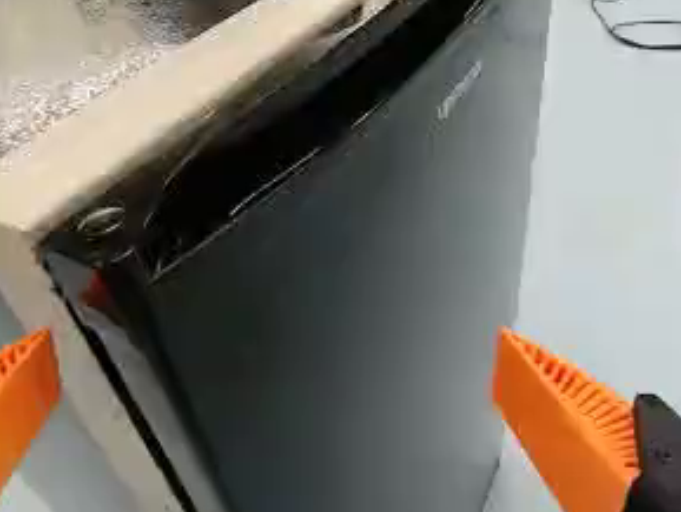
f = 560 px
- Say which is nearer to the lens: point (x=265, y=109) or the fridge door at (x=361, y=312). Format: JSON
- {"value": "point (x=265, y=109)"}
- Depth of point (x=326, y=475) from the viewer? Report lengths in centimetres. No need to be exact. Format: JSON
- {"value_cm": 30}
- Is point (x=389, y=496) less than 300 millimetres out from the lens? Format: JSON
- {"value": false}
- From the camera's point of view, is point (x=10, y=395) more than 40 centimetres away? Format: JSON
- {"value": false}
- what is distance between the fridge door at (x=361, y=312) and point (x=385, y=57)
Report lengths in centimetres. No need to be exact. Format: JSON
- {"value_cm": 12}
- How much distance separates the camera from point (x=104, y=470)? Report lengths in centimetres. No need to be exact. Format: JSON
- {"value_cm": 31}
